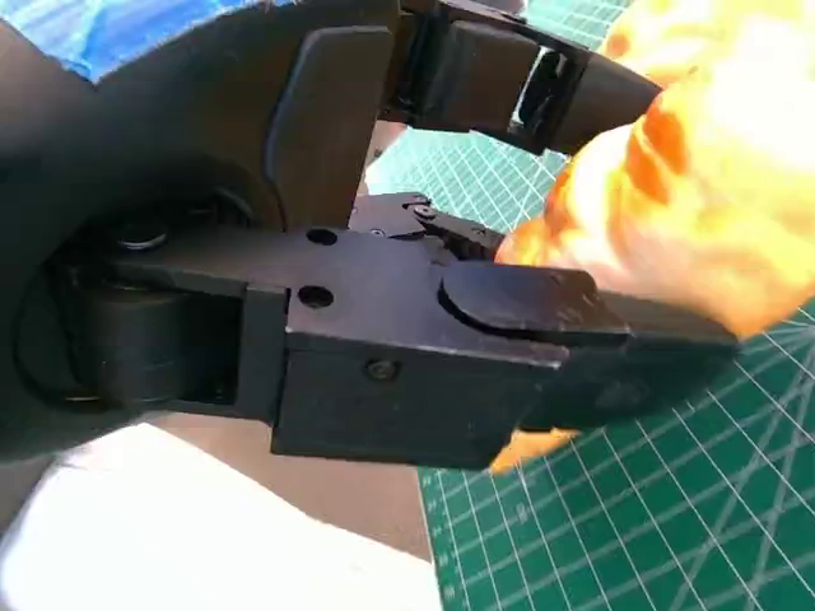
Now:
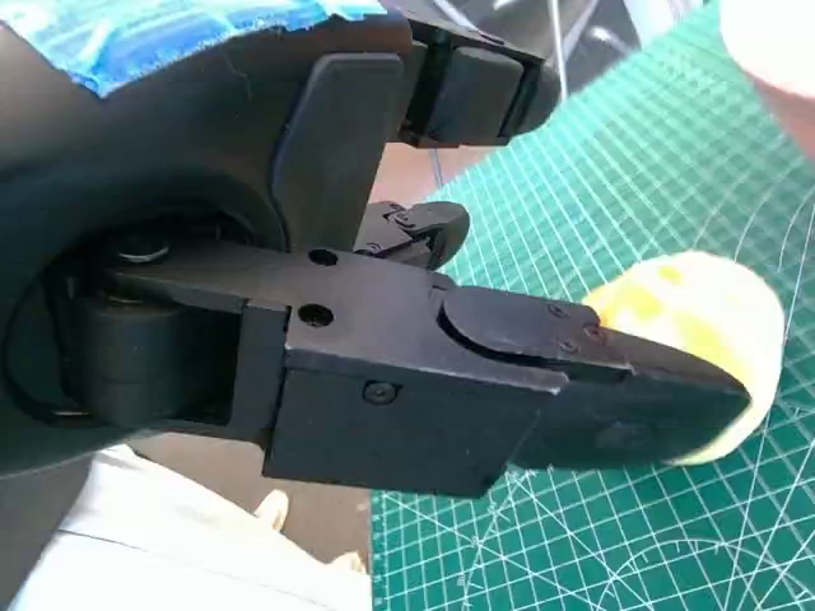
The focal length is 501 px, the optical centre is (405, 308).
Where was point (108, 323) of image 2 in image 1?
on the gripper
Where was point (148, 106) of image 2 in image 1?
on the gripper
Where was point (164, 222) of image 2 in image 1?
on the gripper
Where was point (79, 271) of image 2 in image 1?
on the gripper
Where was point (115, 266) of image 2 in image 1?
on the gripper
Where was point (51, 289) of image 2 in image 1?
on the gripper
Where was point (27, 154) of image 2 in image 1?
on the gripper
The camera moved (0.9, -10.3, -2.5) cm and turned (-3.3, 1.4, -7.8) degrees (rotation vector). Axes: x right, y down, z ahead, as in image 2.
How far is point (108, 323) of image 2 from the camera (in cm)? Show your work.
Same point in image 1: it moves with the camera, so can't triangulate
Estimated depth: about 5.3 cm
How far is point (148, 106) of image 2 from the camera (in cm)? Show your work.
Same point in image 1: it moves with the camera, so can't triangulate
Estimated depth: about 5.1 cm
